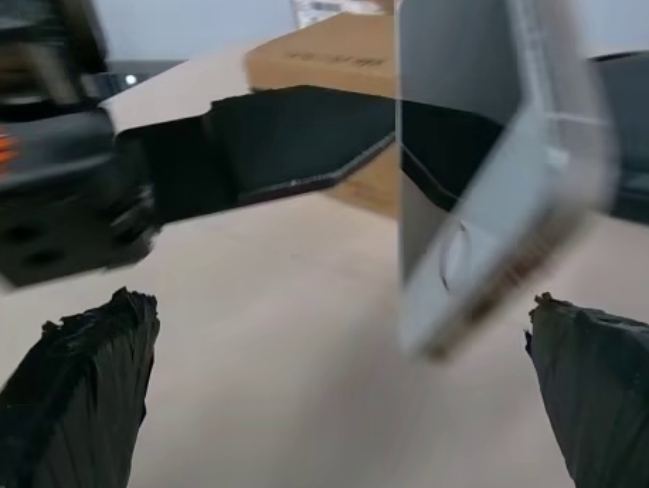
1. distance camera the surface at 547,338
9.6 centimetres.
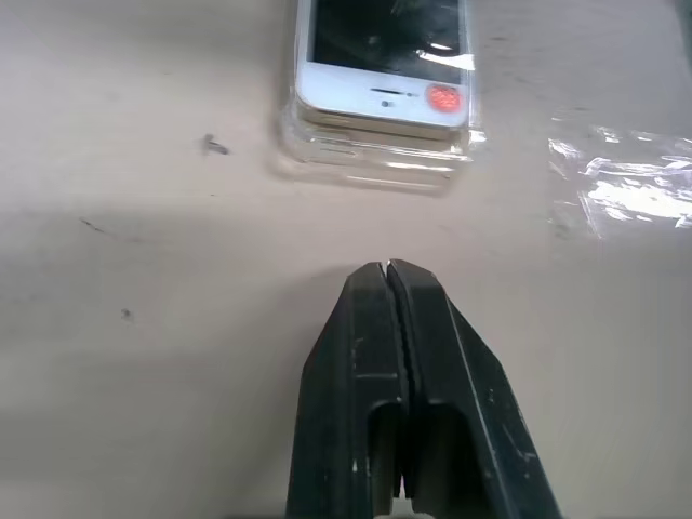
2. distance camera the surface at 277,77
12.2 centimetres.
